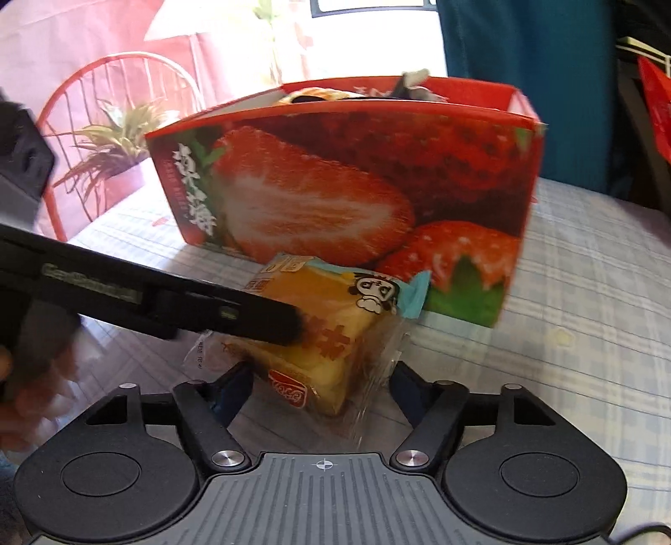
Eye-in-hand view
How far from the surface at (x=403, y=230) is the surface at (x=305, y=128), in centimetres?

7.9 cm

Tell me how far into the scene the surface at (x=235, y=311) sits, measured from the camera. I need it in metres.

0.111 m

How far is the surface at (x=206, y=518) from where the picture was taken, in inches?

1.6 in

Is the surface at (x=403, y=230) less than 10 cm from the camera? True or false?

False

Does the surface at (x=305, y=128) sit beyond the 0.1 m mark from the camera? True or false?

True

